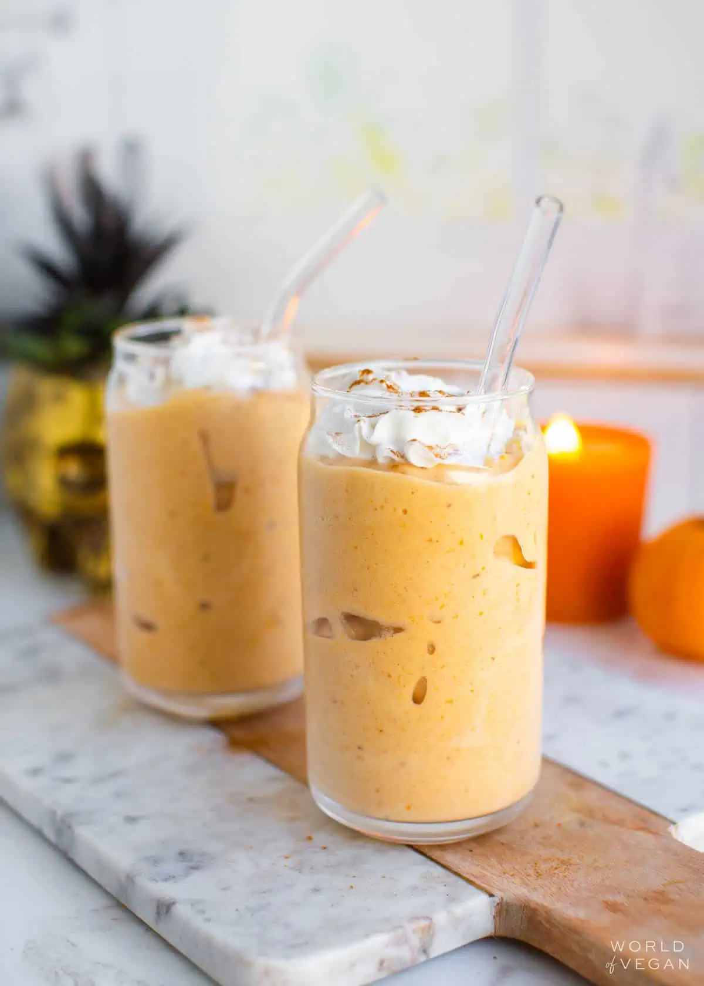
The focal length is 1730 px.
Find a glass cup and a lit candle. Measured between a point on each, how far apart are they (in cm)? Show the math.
Glass cup: at (421, 601), depth ≈ 51.7 cm
Lit candle: at (592, 517), depth ≈ 69.7 cm
Difference in the image plane ≈ 7.9 cm
Depth difference = 69.7 - 51.7 = 18.0 cm
Total distance = √(difference in the image plane² + depth difference²) = √(7.9² + 18.0²) = 19.7 cm
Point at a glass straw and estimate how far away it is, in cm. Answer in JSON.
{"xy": [520, 294], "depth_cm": 52.1}
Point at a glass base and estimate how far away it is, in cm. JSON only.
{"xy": [419, 827], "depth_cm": 53.5}
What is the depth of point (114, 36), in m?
0.842
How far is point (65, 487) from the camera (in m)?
0.752
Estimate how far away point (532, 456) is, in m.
0.530
